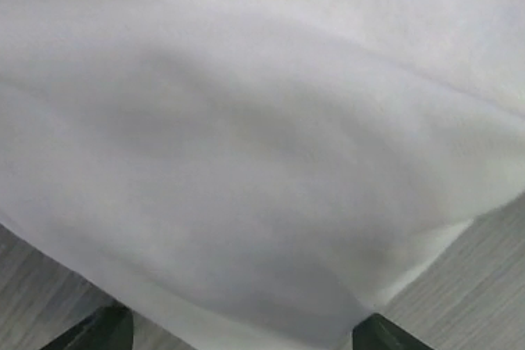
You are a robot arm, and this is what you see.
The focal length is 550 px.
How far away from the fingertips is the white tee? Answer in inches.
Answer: 2 inches
